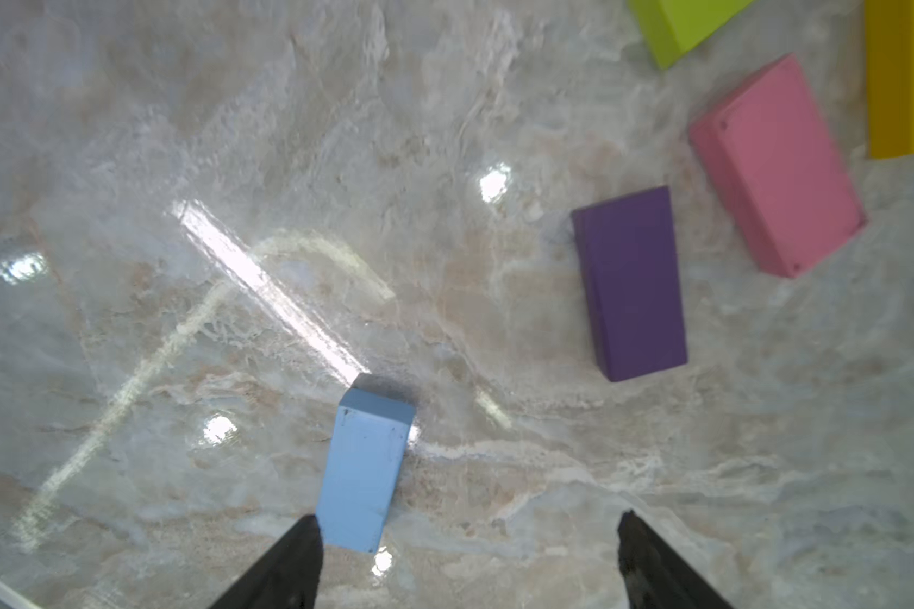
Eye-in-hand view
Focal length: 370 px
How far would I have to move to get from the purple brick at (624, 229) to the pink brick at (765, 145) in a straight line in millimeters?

Around 51 mm, point to point.

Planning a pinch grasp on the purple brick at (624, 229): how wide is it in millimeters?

roughly 33 mm

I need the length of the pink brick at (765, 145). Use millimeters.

About 63 mm.

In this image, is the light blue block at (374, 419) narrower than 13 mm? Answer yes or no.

no

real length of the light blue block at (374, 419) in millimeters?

It measures roughly 63 mm.

